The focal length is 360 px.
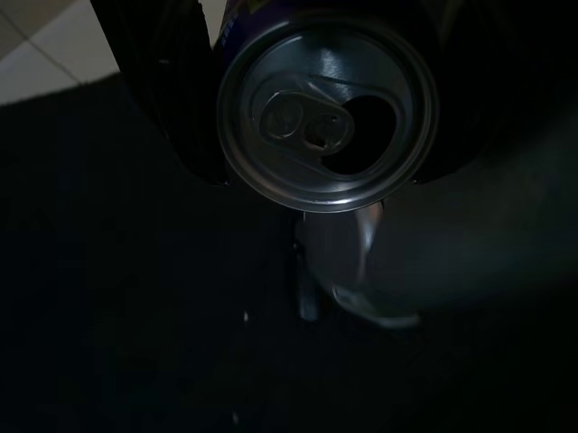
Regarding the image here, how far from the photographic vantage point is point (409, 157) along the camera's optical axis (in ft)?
0.29

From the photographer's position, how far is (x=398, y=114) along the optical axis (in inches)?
3.15

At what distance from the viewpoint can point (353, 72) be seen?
7.5 centimetres

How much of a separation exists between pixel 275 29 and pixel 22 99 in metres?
0.70

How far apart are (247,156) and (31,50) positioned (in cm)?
72.4

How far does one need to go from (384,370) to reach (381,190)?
0.51 m

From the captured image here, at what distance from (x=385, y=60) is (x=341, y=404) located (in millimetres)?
543

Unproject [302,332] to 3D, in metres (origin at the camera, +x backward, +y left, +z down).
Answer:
(-0.539, -0.019, 0.162)

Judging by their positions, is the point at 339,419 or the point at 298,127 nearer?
the point at 298,127

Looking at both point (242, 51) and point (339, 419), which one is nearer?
point (242, 51)

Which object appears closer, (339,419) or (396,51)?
(396,51)

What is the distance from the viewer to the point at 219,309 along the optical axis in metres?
0.53

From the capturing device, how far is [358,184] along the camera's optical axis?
0.10m

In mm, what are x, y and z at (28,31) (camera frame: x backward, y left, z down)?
(-608, 453, -336)

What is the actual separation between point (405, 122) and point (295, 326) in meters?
0.49

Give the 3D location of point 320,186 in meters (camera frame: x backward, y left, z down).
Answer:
(-0.096, -0.008, -0.010)

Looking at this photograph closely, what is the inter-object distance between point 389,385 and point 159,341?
347 mm

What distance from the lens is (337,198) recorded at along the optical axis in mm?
99

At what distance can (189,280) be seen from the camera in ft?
1.76

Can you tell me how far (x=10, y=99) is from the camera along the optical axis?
58.4 centimetres

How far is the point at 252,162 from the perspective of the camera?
90mm
